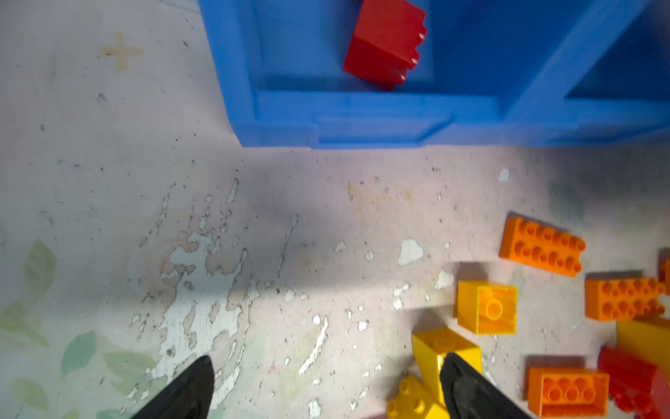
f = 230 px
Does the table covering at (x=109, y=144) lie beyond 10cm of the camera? Yes.
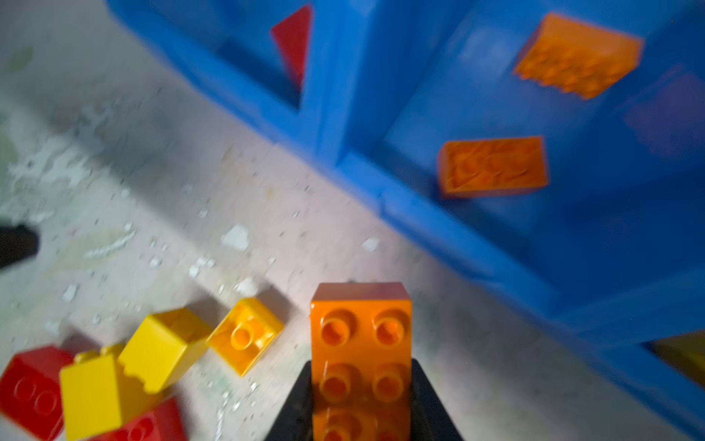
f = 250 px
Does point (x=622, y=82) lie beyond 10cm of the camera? Yes.
